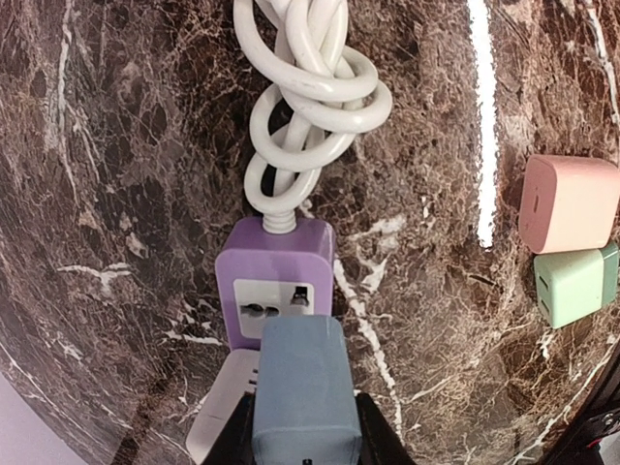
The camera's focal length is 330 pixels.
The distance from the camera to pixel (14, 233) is 18.2cm.
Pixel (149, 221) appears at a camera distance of 16.3cm.
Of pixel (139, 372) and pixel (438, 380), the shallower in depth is pixel (438, 380).
